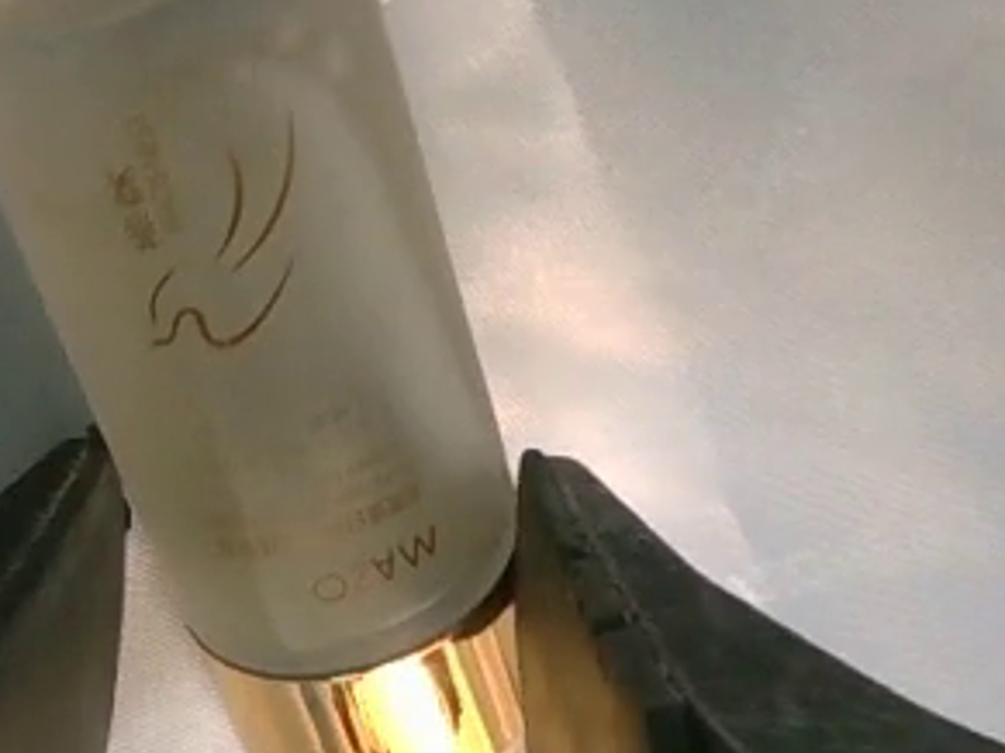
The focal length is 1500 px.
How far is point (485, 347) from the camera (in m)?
0.161
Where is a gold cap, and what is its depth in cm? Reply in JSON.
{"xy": [381, 744], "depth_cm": 13.5}
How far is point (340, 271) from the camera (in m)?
0.118
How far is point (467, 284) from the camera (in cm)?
15.7
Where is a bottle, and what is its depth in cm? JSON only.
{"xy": [157, 36], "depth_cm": 10.8}
